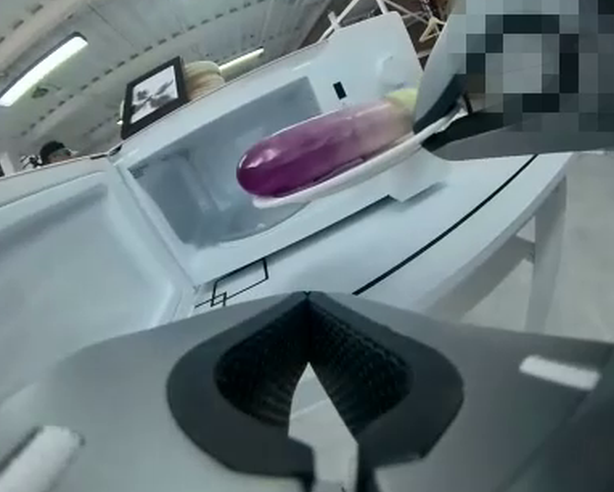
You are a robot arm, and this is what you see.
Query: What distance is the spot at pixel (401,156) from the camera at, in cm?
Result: Maybe 13.1 cm.
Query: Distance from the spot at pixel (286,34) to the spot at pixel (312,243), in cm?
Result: About 468.3 cm, straight-line.
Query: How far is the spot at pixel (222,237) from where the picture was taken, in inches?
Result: The camera is 16.0 in from the spot at pixel (222,237).
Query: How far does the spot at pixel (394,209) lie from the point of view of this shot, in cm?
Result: About 33.0 cm.
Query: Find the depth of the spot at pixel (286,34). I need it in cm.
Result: Looks like 323.9 cm.
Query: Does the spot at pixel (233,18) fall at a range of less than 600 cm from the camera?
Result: Yes.
